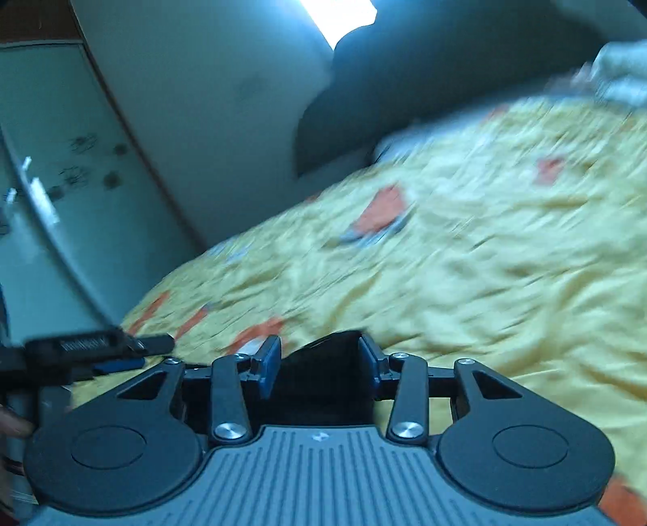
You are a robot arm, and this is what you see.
**What's the length of the vector from the quilt at [485, 262] to the point at [178, 236]? Give it in cm. Answer in a sentence.**
The real-world distance between the quilt at [485, 262] and the point at [178, 236] is approximately 164.5 cm.

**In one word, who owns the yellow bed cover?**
Unknown

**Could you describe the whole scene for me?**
A dark gripper with two rounded jaws and a ridged grey base fills the bottom of the picture. Behind it is a rumpled yellow cover with reddish and blue patches, spread over a bed with a dark, curvy-edged headboard. The view is tilted, with a pale wall, a bright patch of light at the top and a pale panel with dark marks on the left.

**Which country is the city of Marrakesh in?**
Morocco

**The quilt at [485, 262] is how far from the camera? Give it in cm. Answer in a sentence.**
From the lens, the quilt at [485, 262] is about 23.2 cm away.

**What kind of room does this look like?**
It looks like a bedroom, with a bed filling much of the view.

